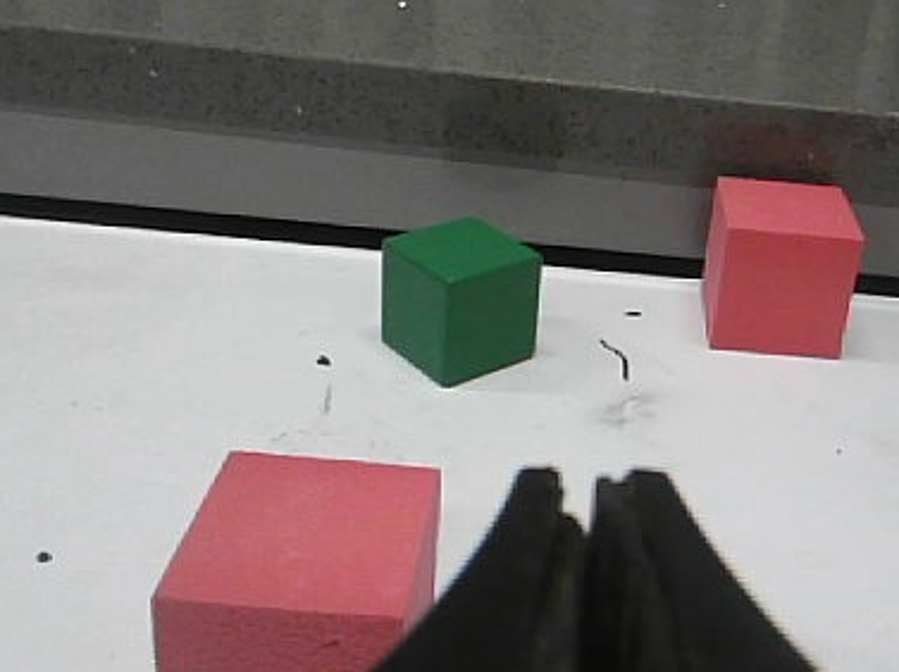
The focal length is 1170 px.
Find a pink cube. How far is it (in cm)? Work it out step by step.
Pixel: (785, 239)
Edges: (775, 350), (791, 184)
Span in pixels = √((791 - 775)² + (350 - 184)²) = 167 px
True span ≈ 7.8 cm
Depth = focal length × true span / span in pixels = 1170 × 7.8 / 167 = 54.6 cm
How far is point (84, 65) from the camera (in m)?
0.545
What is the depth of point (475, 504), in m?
0.409
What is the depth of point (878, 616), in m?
0.378
